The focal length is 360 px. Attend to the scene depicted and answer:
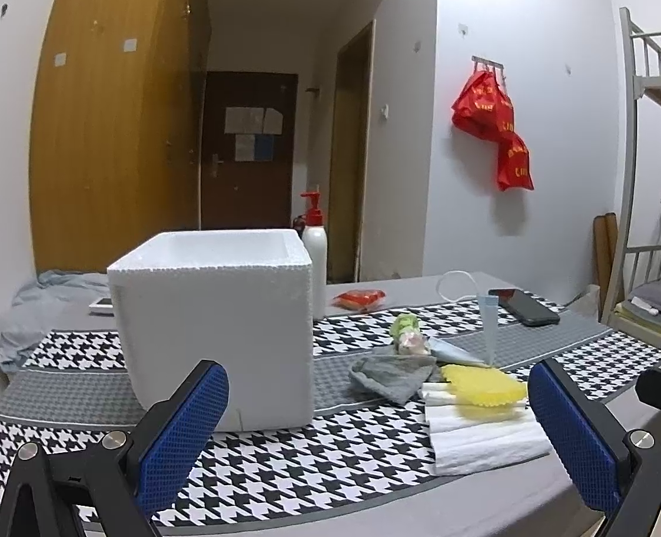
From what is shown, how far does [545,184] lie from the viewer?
174.3 centimetres

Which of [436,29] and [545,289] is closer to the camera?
[436,29]

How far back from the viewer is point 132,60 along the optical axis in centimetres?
118.1

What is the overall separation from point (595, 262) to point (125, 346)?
2.68 m

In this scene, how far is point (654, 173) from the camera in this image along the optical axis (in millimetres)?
1603

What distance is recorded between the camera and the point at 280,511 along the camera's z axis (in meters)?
0.23

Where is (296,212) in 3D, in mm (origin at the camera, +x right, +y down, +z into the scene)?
(-399, -642, 4139)

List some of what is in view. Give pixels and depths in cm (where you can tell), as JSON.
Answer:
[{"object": "pale blue face mask", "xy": [485, 324], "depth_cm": 40.4}, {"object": "folded white towel", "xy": [485, 441], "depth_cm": 27.2}, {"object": "white pump bottle", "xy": [315, 258]}, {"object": "red packet", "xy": [359, 298], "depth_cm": 61.7}, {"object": "crumpled blue-grey cloth", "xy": [33, 311]}, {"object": "white foam box", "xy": [215, 328], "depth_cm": 28.2}]

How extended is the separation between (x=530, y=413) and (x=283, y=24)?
423.3 cm

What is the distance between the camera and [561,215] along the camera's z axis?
6.031 feet

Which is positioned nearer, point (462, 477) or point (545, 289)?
point (462, 477)

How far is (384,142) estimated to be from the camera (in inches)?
79.04

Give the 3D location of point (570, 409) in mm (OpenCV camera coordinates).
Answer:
(62, 38, 75)

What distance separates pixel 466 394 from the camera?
1.037 ft

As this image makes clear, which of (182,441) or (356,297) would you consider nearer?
(182,441)

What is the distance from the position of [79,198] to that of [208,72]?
2.86 meters

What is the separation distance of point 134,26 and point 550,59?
2167 millimetres

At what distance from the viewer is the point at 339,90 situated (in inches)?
110.53
